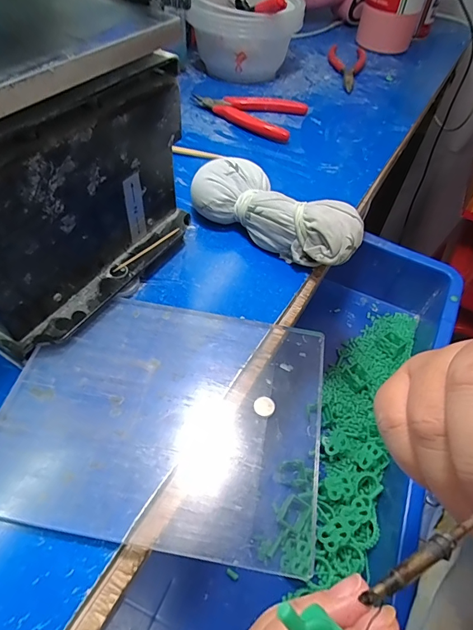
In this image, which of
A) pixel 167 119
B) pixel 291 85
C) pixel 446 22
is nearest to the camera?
pixel 167 119

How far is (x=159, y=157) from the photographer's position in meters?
0.26

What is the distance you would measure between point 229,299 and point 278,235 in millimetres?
60

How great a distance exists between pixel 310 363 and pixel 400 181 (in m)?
0.81

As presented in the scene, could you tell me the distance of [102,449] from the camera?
20.9 cm

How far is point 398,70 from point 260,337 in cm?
49.1

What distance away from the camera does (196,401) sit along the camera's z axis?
0.753ft

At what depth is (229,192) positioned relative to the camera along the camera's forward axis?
30.1 centimetres

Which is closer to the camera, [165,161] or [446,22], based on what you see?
[165,161]

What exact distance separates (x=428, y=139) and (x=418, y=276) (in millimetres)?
555

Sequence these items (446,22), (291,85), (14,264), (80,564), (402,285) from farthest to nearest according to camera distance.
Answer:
(446,22) > (291,85) > (402,285) > (14,264) > (80,564)

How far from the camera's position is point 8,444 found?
207mm

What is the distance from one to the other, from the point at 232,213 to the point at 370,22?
0.48 metres

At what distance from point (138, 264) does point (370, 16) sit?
547 mm

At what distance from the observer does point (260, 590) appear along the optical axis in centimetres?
29.9

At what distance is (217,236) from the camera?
31.7 cm

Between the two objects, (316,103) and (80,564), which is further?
(316,103)

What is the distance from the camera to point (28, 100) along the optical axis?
0.15 metres

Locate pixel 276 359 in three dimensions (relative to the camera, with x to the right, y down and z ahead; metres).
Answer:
(0.025, 0.027, 0.246)

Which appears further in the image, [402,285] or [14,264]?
[402,285]

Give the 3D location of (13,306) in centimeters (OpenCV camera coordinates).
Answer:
(-11.9, -0.5, 21.6)

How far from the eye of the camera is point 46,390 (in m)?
0.23

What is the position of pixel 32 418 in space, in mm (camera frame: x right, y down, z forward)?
(-108, 55, 216)
